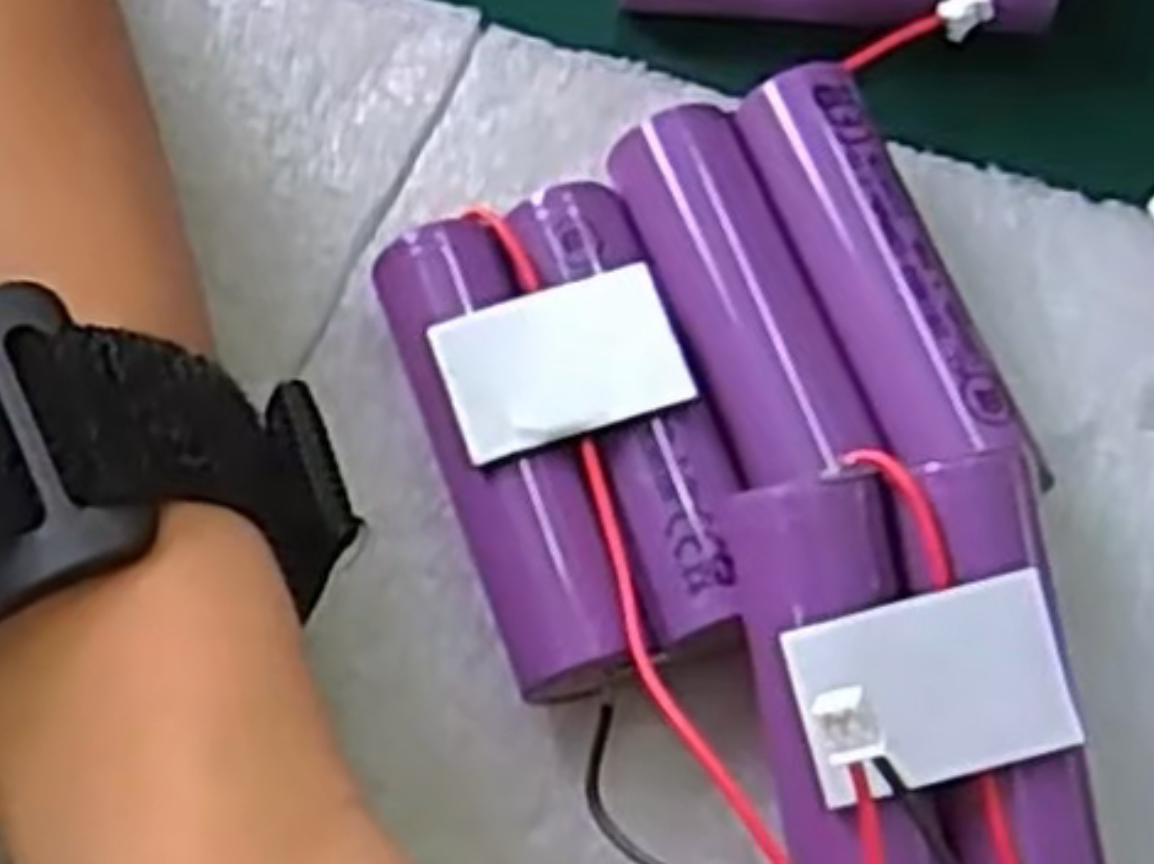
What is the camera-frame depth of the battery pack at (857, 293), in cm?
23.6
